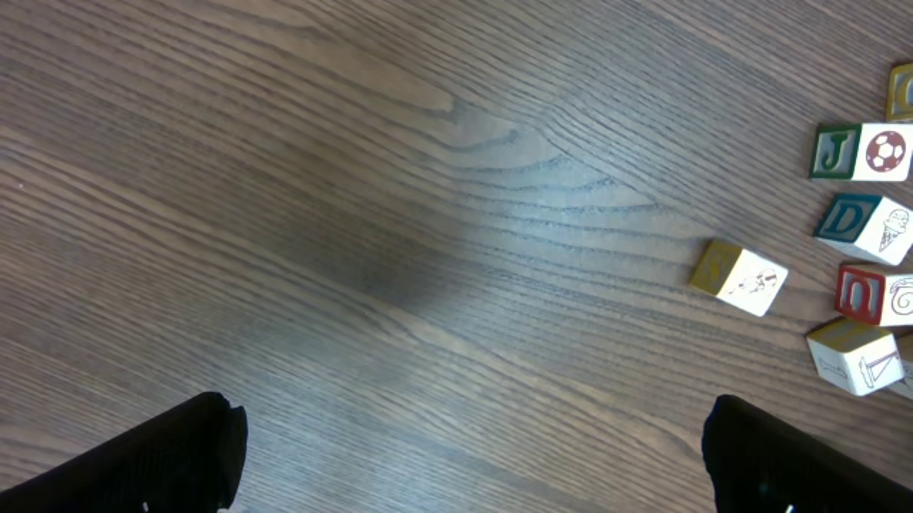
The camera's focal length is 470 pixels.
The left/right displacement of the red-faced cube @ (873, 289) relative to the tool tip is twenty-four centimetres right.
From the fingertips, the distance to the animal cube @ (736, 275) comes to twenty-two centimetres.
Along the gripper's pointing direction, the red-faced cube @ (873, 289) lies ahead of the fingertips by sixteen centimetres.
